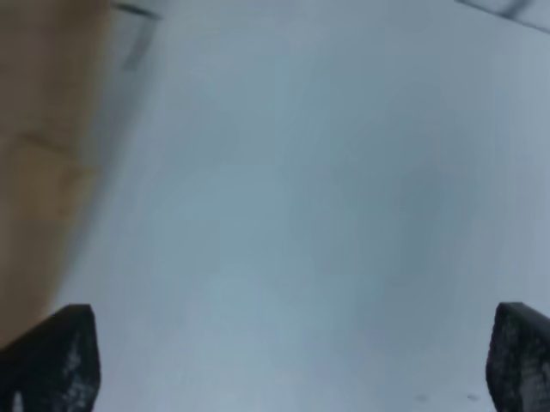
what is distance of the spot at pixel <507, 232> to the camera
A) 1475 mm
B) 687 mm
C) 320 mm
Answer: C
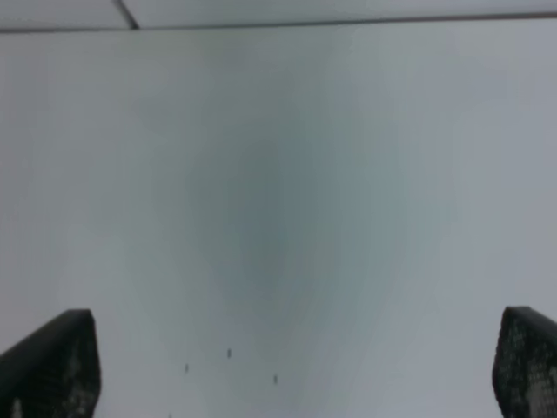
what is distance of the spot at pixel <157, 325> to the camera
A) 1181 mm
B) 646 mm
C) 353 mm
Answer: C
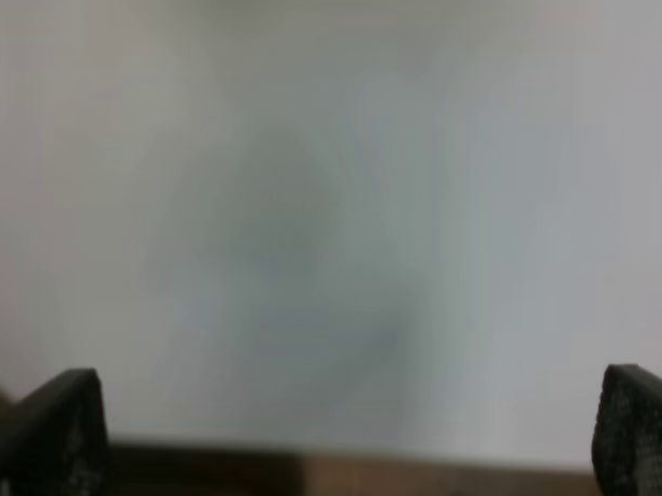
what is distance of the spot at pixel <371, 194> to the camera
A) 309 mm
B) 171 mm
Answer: A
